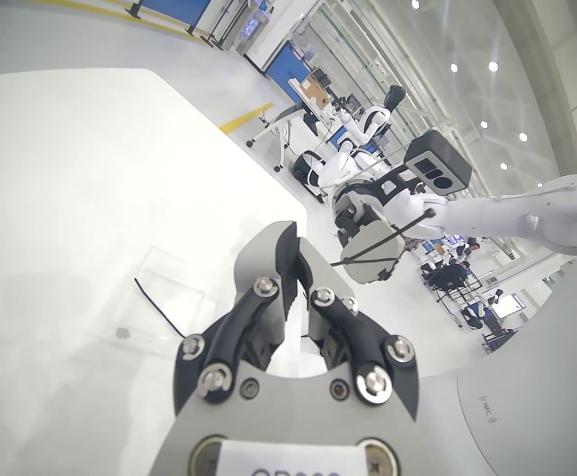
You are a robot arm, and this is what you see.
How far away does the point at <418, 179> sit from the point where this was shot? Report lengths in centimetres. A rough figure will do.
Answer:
26 centimetres
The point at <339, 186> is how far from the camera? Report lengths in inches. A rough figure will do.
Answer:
12 inches
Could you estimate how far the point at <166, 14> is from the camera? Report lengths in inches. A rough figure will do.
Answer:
100 inches
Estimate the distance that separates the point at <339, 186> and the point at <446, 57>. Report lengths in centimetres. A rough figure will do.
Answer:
574 centimetres
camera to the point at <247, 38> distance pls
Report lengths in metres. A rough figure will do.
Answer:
4.23 metres
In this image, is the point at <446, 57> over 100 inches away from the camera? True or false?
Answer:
true
